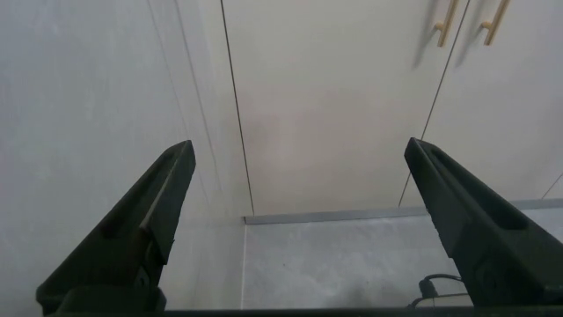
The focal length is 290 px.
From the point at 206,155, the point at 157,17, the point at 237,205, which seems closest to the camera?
the point at 157,17

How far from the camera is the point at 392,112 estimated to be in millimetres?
586

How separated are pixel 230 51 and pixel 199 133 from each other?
0.576 ft

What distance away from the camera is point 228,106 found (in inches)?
21.55

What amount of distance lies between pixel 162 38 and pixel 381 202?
68.6 centimetres

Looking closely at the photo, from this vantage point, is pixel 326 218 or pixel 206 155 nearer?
pixel 206 155

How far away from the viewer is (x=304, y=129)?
1.979 feet

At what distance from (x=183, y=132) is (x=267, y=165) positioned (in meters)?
0.35

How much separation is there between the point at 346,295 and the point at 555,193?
0.64 m

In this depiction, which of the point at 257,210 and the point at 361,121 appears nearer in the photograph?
the point at 361,121

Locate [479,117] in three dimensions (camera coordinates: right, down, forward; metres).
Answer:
(0.420, -0.092, 0.601)

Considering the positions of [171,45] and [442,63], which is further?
[442,63]

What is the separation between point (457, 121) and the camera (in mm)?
605

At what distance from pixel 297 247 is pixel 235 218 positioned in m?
0.23

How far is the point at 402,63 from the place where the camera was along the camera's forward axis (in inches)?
20.33

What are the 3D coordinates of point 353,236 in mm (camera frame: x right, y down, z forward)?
(212, 222, 845)

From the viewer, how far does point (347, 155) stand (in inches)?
26.01

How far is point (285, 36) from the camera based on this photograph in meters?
0.47

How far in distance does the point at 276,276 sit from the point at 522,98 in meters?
0.69

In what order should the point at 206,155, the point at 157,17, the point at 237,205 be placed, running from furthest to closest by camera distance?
1. the point at 237,205
2. the point at 206,155
3. the point at 157,17

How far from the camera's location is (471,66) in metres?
0.53

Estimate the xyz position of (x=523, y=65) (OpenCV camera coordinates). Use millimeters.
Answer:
(454, -178, 530)

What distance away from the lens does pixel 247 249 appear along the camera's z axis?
81.5 cm
